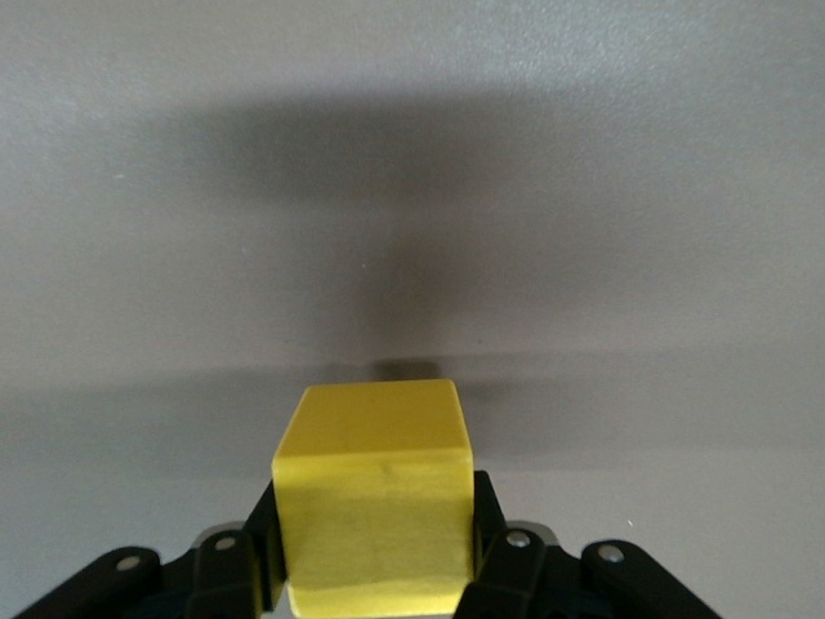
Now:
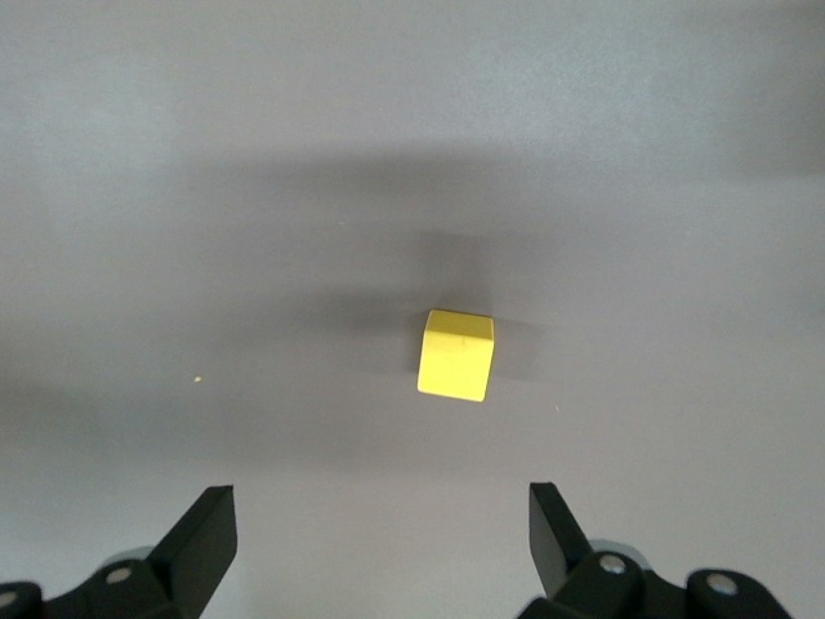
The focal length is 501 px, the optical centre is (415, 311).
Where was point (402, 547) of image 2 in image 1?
out of view
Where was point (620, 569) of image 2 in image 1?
on the gripper
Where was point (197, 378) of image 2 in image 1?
out of view
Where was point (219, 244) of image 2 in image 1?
out of view
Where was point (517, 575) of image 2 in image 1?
out of view
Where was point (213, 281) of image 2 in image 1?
out of view
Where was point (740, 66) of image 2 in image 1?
out of view
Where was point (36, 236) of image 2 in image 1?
out of view
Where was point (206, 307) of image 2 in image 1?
out of view
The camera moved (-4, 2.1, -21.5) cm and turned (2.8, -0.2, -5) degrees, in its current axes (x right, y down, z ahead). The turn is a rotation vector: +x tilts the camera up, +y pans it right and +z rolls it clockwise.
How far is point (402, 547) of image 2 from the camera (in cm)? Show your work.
In image 1: out of view, so can't triangulate
Estimated depth ≈ 48.3 cm
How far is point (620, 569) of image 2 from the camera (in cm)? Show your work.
In image 1: it moves with the camera, so can't triangulate
Estimated depth ≈ 10.2 cm
